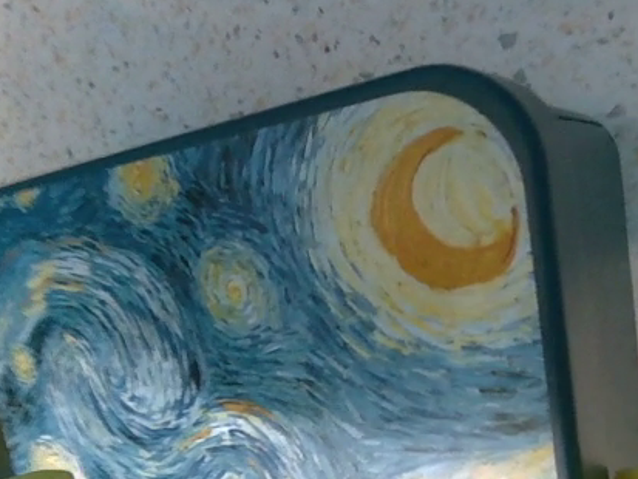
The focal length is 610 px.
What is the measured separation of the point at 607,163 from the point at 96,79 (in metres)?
0.176

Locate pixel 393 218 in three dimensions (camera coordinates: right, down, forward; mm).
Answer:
(12, -3, 96)

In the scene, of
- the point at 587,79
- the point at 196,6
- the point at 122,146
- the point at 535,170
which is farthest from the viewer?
the point at 122,146

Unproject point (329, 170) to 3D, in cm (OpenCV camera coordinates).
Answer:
(0.2, -1.1, 10.1)

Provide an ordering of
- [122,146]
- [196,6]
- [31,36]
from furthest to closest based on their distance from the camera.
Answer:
[31,36] > [122,146] > [196,6]

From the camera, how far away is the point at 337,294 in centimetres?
10.3

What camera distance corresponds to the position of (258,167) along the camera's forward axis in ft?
0.357

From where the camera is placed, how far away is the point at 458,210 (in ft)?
0.296

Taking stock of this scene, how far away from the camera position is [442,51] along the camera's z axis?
0.150m

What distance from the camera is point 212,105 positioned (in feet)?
0.634

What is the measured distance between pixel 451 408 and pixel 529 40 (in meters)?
0.089

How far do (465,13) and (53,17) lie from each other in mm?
162

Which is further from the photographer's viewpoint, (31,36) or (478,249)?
(31,36)

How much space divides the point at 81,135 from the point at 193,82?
0.062 meters

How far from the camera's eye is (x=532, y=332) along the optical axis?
0.086 m

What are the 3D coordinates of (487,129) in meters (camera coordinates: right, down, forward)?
(0.024, -0.016, 0.087)

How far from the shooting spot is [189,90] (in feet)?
0.649

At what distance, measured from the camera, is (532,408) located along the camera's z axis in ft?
0.282

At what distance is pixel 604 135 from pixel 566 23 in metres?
0.028

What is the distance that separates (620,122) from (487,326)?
0.068m

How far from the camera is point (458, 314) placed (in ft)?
0.300

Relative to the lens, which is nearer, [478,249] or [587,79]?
[478,249]
